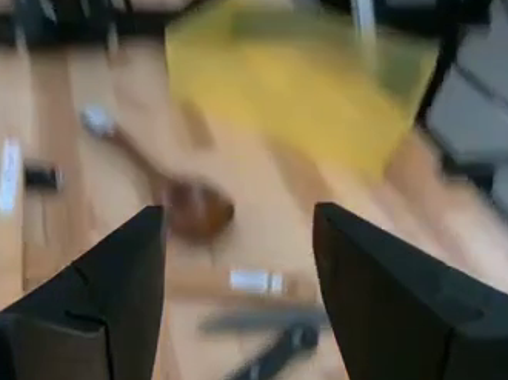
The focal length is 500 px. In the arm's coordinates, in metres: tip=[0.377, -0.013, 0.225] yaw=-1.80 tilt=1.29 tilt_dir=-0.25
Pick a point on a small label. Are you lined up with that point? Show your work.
Small label: at (10, 160)
Where the gripper would land if lowered vertically: below the picture
Offset right in the picture ≈ -0.164 m
Offset up in the picture ≈ 0.266 m
Picture right, in the arm's axes = (cos(yaw), sin(yaw)) = (cos(-1.80), sin(-1.80)) = (-0.227, -0.974)
Picture up, in the arm's axes = (-sin(yaw), cos(yaw)) = (0.974, -0.227)
Move = offset right * picture right + offset up * picture up = -0.164 * (-0.227, -0.974) + 0.266 * (0.974, -0.227) = (0.296, 0.099) m
Goal = tip + move = (0.377, -0.013) + (0.296, 0.099) = (0.673, 0.086) m
Length of the move = sqrt(0.296^2 + 0.099^2) = 0.312 m
Lined up (within 0.02 m)? 0.312 >= 0.02, so no
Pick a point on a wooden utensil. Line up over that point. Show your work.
Wooden utensil: at (199, 206)
Where the gripper would land if lowered vertically: below the picture
Offset right in the picture ≈ 0.004 m
Offset up in the picture ≈ 0.223 m
Picture right, in the arm's axes = (cos(yaw), sin(yaw)) = (cos(-1.80), sin(-1.80)) = (-0.227, -0.974)
Picture up, in the arm's axes = (-sin(yaw), cos(yaw)) = (0.974, -0.227)
Move = offset right * picture right + offset up * picture up = 0.004 * (-0.227, -0.974) + 0.223 * (0.974, -0.227) = (0.216, -0.055) m
Goal = tip + move = (0.377, -0.013) + (0.216, -0.055) = (0.593, -0.068) m
Length of the move = sqrt(0.216^2 + (-0.055)^2) = 0.223 m
Lined up before moving (within 0.02 m)? 0.223 >= 0.02, so no
